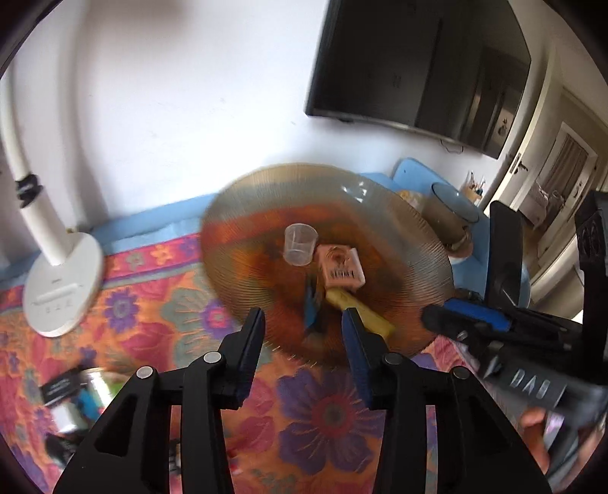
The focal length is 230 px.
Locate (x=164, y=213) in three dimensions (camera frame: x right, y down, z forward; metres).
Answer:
(-0.206, -0.061, 0.304)

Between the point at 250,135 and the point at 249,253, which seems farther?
the point at 250,135

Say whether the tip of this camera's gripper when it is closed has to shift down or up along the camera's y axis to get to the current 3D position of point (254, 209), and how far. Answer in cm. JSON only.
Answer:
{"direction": "up", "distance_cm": 9.1}

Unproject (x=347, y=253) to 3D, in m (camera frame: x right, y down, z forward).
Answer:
(0.057, -0.001, 0.282)

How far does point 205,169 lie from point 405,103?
328 mm

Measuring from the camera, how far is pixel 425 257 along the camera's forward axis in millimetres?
264

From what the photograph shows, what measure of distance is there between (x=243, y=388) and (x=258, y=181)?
0.251 m

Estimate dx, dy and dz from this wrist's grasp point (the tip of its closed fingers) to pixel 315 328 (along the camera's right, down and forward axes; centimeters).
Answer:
(1.5, 3.9, 9.2)

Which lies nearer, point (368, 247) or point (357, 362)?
point (357, 362)

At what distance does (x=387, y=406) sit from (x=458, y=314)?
9.6cm

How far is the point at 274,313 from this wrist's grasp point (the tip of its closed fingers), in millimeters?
104

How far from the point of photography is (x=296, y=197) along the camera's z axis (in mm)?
313

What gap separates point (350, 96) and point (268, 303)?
264 mm

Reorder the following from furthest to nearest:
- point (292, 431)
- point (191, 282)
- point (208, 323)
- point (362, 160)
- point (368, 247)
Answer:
1. point (362, 160)
2. point (368, 247)
3. point (191, 282)
4. point (208, 323)
5. point (292, 431)

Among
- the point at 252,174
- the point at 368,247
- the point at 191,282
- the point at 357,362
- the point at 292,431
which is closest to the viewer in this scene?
the point at 357,362

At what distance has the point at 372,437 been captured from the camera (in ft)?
0.519

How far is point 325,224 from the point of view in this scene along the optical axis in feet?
1.057

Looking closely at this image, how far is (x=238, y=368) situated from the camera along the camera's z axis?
0.242 ft

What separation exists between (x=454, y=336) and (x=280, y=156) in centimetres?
36.5

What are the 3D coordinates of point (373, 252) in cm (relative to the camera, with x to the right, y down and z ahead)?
(9.9, -0.2, 31.1)

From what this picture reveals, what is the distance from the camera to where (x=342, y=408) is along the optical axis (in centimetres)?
17.7

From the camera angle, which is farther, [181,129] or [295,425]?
[181,129]

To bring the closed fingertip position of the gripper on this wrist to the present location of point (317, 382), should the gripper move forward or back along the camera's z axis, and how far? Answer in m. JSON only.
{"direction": "forward", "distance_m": 0.061}

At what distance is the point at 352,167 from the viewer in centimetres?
48.1

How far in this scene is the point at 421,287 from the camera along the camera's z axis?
247 millimetres

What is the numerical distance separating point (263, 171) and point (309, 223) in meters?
0.095

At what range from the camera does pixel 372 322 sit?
8.10 inches
